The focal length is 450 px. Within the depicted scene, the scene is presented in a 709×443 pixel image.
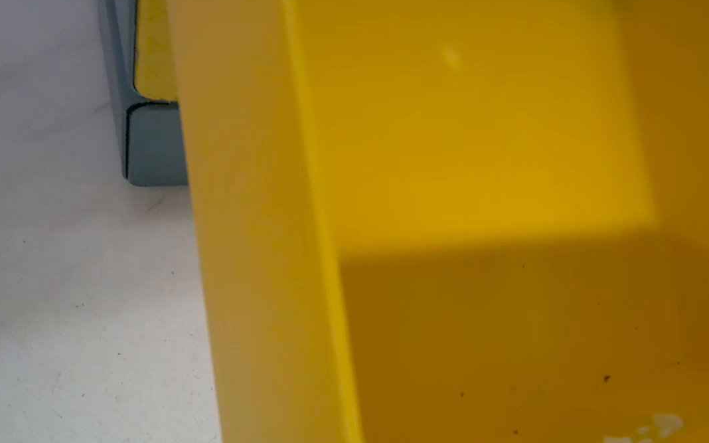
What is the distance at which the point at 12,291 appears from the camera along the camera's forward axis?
0.191m

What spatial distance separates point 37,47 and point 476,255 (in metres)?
0.230

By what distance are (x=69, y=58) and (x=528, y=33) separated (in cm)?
21.6

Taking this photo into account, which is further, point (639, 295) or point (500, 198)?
point (639, 295)

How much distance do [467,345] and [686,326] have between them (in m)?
0.101

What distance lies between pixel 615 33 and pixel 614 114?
0.032 meters

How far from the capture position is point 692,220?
0.168 metres

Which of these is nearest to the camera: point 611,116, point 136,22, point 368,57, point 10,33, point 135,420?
point 368,57

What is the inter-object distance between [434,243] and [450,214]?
0.033 ft

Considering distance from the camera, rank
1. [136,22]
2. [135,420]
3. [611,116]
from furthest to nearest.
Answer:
[135,420] → [611,116] → [136,22]

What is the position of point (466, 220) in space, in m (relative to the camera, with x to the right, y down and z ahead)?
(0.034, 0.000, 0.136)

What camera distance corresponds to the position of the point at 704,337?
0.536 feet

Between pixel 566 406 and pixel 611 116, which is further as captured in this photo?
pixel 611 116

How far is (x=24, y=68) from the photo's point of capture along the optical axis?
0.222 metres

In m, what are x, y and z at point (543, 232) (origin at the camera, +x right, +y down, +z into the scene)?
(0.063, 0.004, 0.149)

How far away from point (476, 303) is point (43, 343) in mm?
183

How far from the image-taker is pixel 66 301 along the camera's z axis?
0.199m

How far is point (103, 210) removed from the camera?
0.717 feet

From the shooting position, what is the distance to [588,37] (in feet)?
0.577

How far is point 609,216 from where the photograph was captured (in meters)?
0.165

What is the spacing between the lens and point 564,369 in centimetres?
14.3

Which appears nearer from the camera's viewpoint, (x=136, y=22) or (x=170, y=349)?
(x=136, y=22)

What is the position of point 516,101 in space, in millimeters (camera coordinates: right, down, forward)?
(54, -36, 154)
